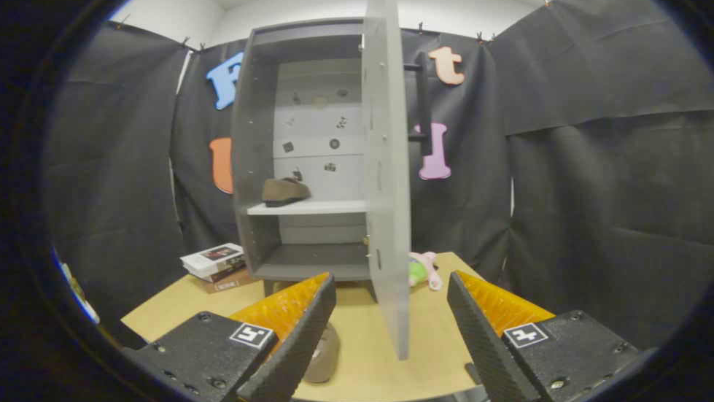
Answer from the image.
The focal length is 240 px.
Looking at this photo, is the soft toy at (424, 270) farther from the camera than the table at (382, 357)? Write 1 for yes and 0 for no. 1
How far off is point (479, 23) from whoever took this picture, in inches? 35.2 inches
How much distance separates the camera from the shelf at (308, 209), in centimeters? 61.0 centimeters
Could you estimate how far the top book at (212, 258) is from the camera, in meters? 0.716 meters
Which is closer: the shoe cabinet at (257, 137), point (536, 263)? the shoe cabinet at (257, 137)
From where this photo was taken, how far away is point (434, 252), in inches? 43.3 inches
